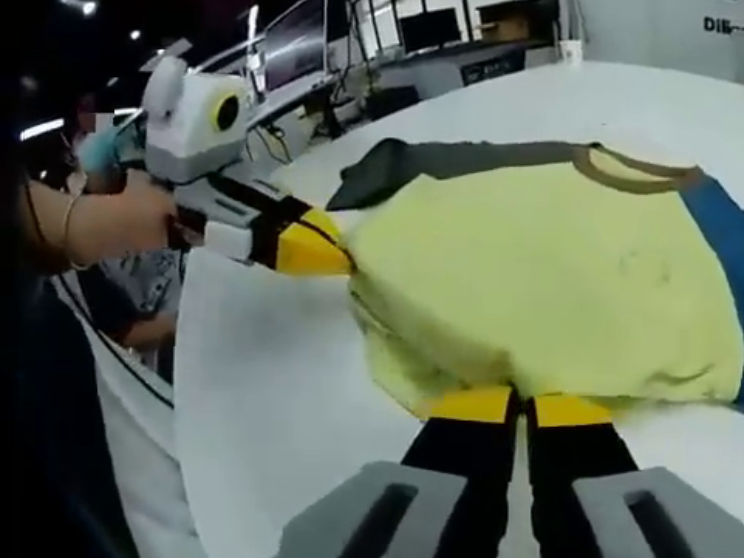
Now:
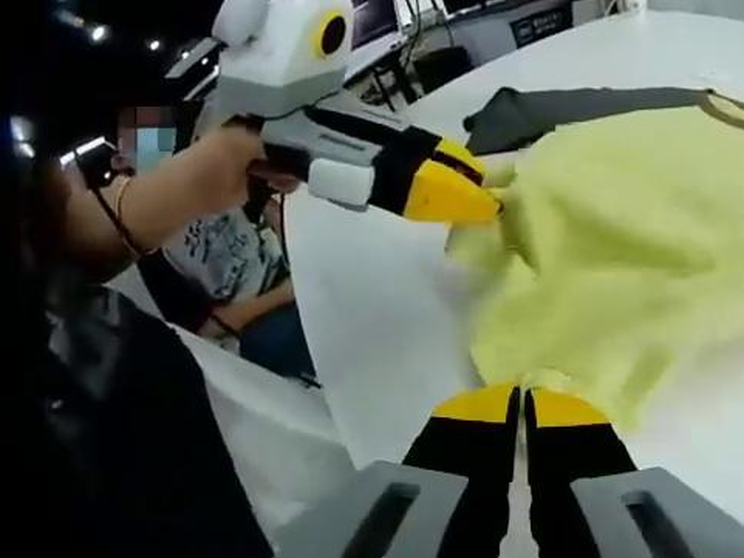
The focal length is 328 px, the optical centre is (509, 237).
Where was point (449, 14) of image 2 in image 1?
[407, 53]
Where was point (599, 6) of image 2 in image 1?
[552, 55]
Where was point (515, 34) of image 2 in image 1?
[464, 78]
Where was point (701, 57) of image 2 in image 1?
[611, 109]
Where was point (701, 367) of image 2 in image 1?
hidden
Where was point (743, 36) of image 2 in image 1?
[672, 86]
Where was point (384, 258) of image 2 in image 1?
[239, 301]
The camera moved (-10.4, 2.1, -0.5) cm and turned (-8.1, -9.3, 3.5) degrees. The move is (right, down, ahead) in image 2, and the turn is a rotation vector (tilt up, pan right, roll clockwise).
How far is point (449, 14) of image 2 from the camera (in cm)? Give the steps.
In image 1: (407, 53)
Lens distortion: too large to triangulate
Estimated depth ~ 231.4 cm
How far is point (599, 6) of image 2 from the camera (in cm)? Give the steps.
In image 1: (552, 55)
Lens distortion: too large to triangulate
Estimated depth ~ 201.2 cm
